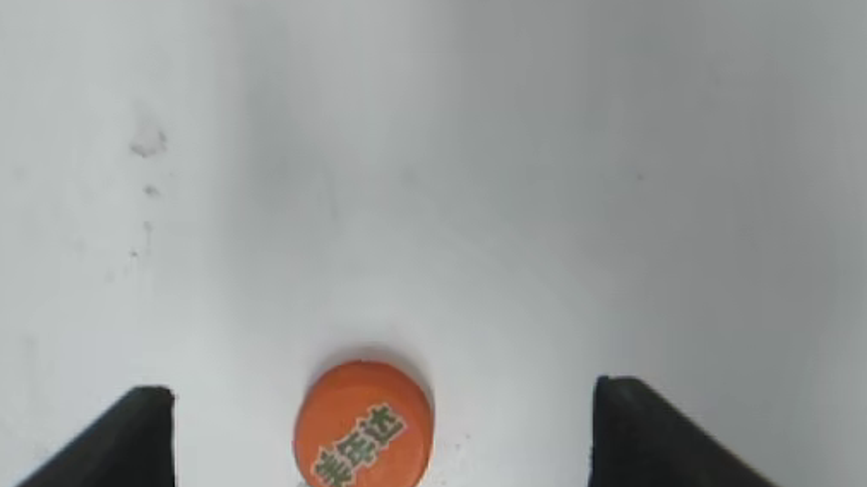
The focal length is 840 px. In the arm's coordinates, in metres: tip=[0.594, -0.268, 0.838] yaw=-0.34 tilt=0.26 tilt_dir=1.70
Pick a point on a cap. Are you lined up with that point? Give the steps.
Cap: pixel (364, 431)
Where the gripper would land: (412, 343)
Offset right in the image ≈ -0.009 m
Offset up in the image ≈ -0.016 m
Image right, in the arm's axes = (cos(yaw), sin(yaw)) = (cos(-0.34), sin(-0.34)) = (0.943, -0.333)
Image up, in the arm's axes = (-sin(yaw), cos(yaw)) = (0.333, 0.943)
Move = offset right * image right + offset up * image up = -0.009 * (0.943, -0.333) + (-0.016) * (0.333, 0.943) = (-0.014, -0.012) m
New position = tip + move = (0.594, -0.268) + (-0.014, -0.012) = (0.580, -0.280) m
Length of the move = sqrt((-0.014)^2 + (-0.012)^2) = 0.018 m
Lined up (within 0.02 m)? 0.018 < 0.02, so yes
